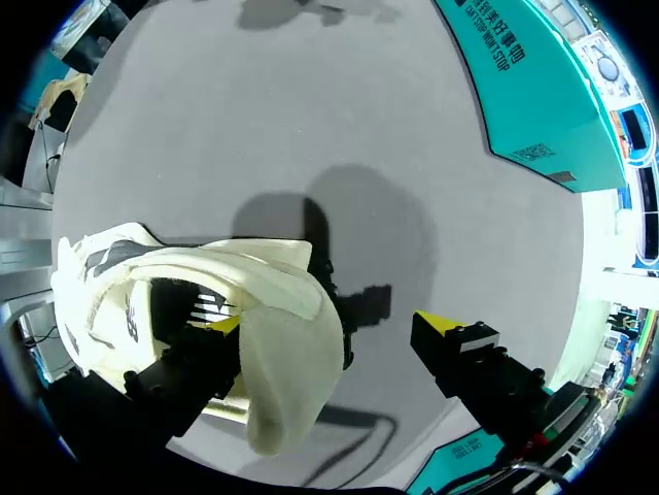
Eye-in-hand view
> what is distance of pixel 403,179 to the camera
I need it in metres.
Approximately 0.163 metres.
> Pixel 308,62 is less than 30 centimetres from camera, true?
Yes.
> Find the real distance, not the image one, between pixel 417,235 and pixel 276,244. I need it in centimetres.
Approximately 10.8 centimetres.
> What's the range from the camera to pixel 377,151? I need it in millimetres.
Approximately 161 millimetres.
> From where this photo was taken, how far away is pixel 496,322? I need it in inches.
Approximately 7.0 inches.
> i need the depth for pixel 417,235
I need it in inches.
Approximately 6.5 inches.
